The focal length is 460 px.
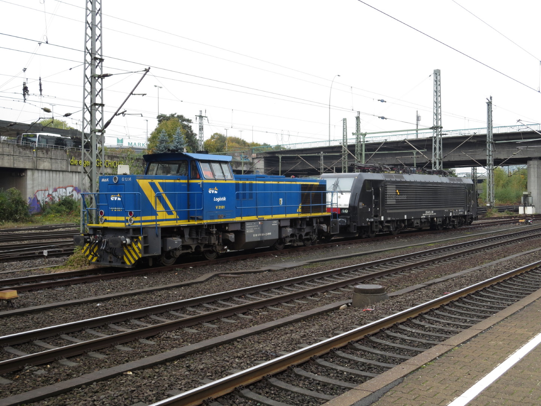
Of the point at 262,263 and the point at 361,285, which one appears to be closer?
the point at 361,285

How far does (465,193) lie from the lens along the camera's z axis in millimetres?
28906

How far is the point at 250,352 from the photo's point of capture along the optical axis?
618cm

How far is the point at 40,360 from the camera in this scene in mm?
5836

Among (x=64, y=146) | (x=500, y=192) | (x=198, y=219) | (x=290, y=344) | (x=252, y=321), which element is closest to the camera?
(x=290, y=344)

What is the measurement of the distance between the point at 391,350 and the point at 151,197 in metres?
8.42

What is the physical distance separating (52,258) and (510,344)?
1395 centimetres

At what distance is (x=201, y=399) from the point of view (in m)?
4.69

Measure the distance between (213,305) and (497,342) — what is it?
507 cm

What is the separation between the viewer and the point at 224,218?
47.6 ft

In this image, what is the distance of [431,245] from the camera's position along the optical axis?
1961 cm

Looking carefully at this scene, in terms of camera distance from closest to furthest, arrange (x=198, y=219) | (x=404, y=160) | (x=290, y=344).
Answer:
(x=290, y=344), (x=198, y=219), (x=404, y=160)

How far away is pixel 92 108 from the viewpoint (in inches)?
613

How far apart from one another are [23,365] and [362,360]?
4261 mm

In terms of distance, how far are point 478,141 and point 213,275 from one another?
43.1 metres

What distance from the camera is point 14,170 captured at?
34812 millimetres

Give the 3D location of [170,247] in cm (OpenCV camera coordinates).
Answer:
(-284, 126, 1296)

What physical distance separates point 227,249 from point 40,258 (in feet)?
21.0

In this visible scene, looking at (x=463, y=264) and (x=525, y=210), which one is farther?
(x=525, y=210)

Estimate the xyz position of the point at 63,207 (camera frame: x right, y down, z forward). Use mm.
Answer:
(-16317, 370, 36031)

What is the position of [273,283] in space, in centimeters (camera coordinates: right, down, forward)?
(7, 186, 1059)

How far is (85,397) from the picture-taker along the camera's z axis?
4.80 metres

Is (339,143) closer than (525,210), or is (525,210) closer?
(525,210)
